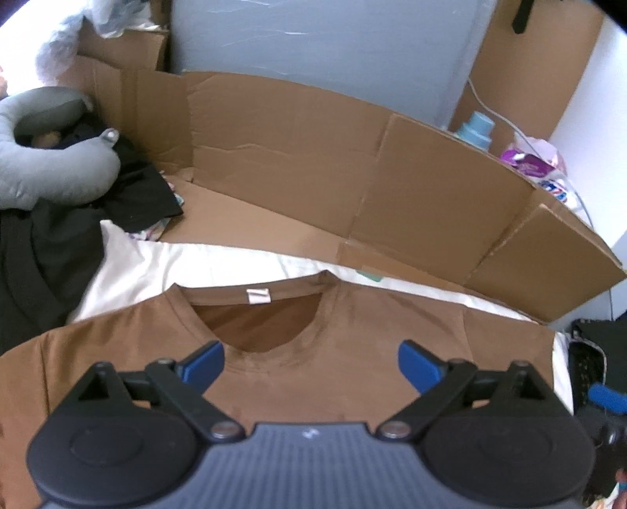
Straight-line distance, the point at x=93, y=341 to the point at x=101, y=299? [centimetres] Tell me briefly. From the point at x=93, y=341 to the point at x=101, y=299 it is 5.0 centimetres.
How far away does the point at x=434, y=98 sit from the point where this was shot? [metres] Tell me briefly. The point at x=434, y=98 is at a depth of 0.296 metres.
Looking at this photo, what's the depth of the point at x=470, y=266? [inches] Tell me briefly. The distance between the lens and the point at x=470, y=266 is 16.1 inches.
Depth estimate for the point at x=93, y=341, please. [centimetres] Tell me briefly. In this image, the depth of the point at x=93, y=341 is roughly 24.8 centimetres.
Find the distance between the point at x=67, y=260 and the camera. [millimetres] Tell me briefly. The point at x=67, y=260 sits 233 millimetres from the camera.
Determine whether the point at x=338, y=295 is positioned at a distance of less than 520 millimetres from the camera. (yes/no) Yes.
